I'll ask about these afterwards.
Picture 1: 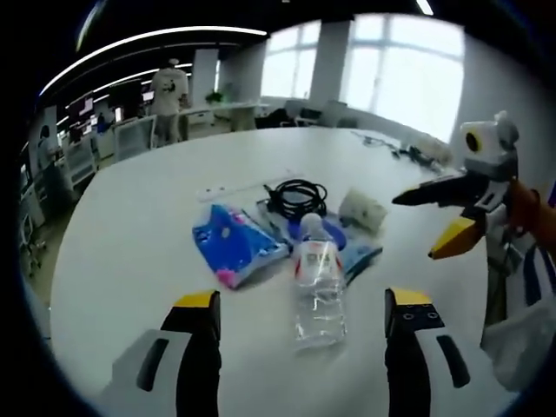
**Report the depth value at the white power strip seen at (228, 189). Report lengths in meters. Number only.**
0.39

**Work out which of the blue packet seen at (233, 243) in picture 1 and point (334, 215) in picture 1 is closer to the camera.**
blue packet seen at (233, 243) in picture 1

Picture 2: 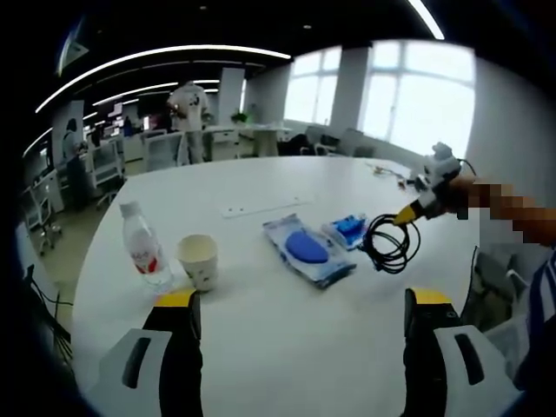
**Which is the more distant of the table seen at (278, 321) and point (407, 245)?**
point (407, 245)

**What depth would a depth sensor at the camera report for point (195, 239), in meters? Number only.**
0.27

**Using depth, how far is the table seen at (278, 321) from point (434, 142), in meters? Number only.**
2.48

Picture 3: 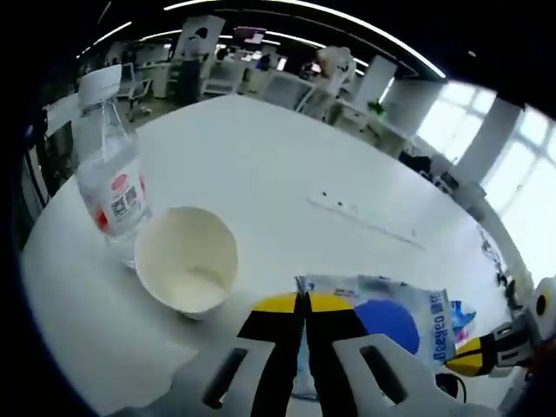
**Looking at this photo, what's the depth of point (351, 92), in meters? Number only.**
4.52

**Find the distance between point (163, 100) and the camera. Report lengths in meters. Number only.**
2.32

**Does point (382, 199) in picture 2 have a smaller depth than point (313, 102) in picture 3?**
Yep.

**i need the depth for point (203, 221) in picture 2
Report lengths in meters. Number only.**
0.44

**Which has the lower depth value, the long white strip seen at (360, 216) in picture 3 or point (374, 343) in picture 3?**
point (374, 343) in picture 3

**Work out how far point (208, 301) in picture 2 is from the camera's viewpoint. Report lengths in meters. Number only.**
0.25

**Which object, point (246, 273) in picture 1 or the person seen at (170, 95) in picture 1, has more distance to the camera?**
person seen at (170, 95) in picture 1

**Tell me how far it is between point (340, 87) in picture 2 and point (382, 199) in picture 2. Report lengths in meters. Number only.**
2.81

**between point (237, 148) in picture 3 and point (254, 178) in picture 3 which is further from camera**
point (237, 148) in picture 3

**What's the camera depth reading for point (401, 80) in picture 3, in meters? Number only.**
3.95

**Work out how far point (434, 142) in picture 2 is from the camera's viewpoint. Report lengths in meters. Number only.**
1.69

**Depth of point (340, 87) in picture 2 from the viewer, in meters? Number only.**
2.56

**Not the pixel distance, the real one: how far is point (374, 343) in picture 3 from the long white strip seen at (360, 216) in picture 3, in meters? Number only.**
0.29

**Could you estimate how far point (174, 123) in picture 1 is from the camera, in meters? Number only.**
1.81

